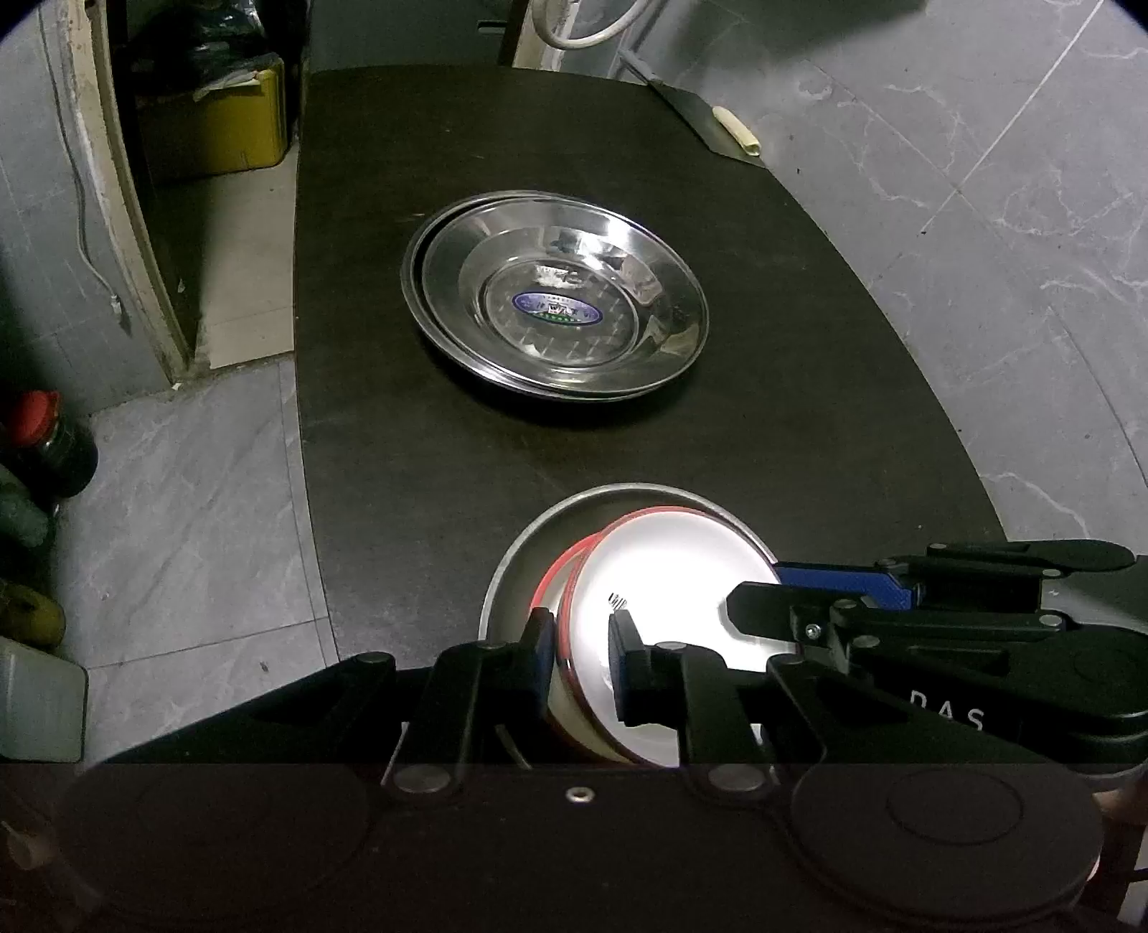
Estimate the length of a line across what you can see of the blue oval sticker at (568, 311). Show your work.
Actual span ≈ 5.3 cm
Endpoints: (512, 299), (602, 319)
Apparent span = √((602 − 512)² + (319 − 299)²) = 92 px
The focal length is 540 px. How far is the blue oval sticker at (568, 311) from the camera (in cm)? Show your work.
Distance = focal length × actual span / apparent span = 540 × 5.3 / 92 = 31.1 cm
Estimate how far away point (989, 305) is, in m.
0.33
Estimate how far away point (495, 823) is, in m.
0.05
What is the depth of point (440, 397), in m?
0.26
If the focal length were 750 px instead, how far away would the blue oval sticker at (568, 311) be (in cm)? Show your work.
Distance = focal length × actual span / apparent span = 750 × 5.3 / 92 = 43.2 cm
